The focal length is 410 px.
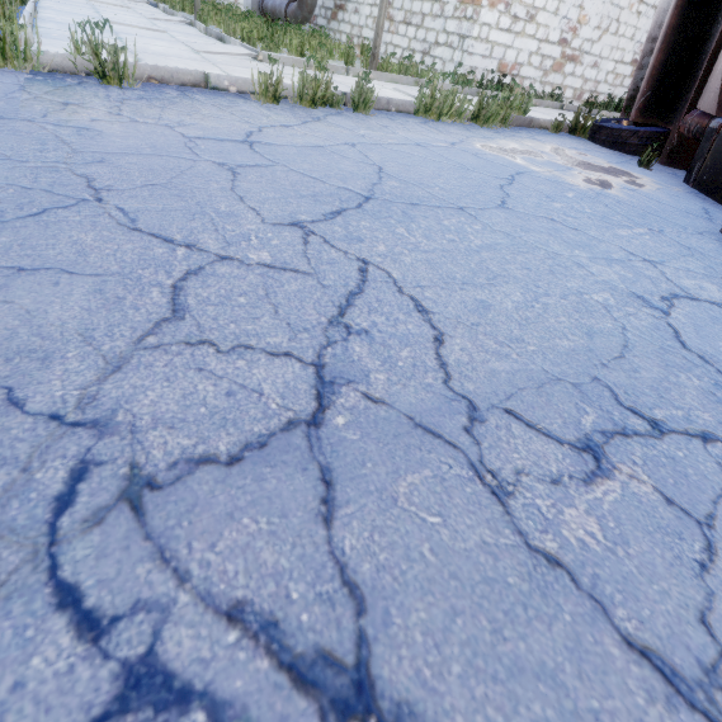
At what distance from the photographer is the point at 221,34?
26.1ft

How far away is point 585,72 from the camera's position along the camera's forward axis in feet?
35.2

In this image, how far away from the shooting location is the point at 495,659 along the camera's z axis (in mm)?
690

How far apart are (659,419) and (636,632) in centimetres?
74

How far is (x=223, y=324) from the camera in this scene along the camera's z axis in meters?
1.23

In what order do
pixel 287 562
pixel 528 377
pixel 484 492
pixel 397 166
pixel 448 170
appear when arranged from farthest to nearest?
1. pixel 448 170
2. pixel 397 166
3. pixel 528 377
4. pixel 484 492
5. pixel 287 562

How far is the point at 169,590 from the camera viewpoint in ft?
2.20

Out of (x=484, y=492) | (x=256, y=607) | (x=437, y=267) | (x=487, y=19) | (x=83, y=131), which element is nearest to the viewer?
(x=256, y=607)

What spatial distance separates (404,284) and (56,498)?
4.24 feet

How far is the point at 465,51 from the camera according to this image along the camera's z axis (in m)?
8.86

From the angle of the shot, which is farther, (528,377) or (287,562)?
(528,377)

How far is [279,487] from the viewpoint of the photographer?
85 cm

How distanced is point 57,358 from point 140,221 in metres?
0.86

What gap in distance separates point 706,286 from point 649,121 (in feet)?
17.7

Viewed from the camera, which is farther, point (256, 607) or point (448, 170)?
point (448, 170)

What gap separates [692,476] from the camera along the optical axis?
1.12 m

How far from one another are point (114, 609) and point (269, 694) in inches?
10.8

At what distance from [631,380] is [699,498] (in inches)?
18.4

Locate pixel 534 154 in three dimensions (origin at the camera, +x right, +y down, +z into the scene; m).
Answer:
(1.96, -2.34, 4.61)

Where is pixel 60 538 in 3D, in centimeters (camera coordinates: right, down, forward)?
(-52, 31, 70)

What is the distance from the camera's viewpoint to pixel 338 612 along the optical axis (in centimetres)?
70

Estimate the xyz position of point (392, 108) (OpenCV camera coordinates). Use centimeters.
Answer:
(39, -316, 506)

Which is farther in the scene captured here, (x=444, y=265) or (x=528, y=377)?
(x=444, y=265)
